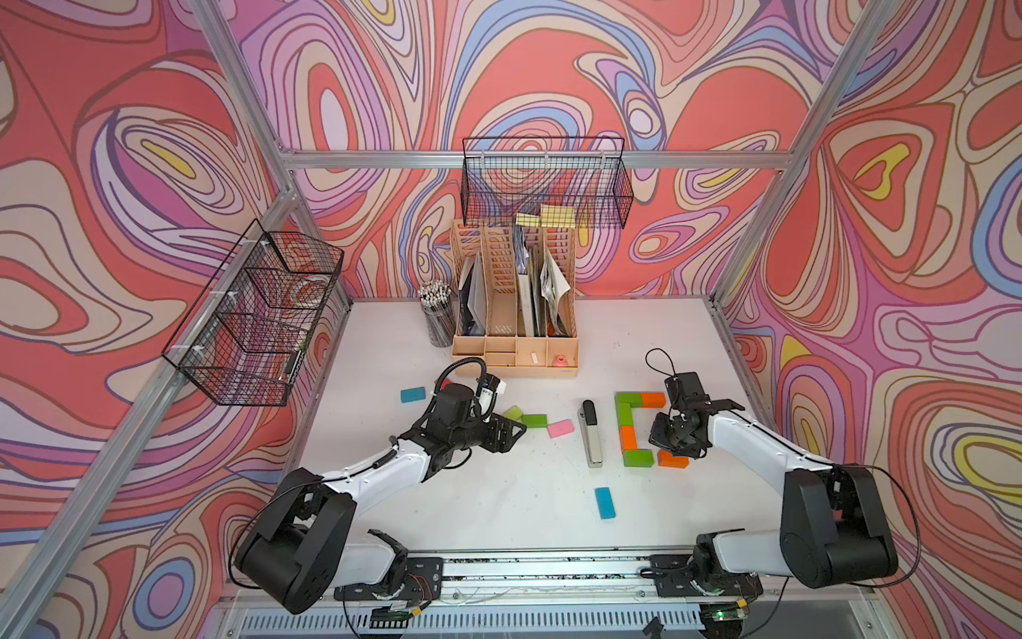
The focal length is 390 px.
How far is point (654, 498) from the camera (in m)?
0.86
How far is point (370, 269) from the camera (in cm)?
117.6
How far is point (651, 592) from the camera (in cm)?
74.9
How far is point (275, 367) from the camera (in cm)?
75.3
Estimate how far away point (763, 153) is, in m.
0.92
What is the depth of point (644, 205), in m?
1.05
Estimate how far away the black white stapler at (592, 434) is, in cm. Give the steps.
True size ≈ 15.6 cm
Endpoints: (587, 399), (596, 469)
Size in pixels = √((596 - 587)² + (469 - 399)²) = 71 px
Distance from the camera = focal length × true size / size in pixels = 390 × 15.6 / 71 = 85.7 cm
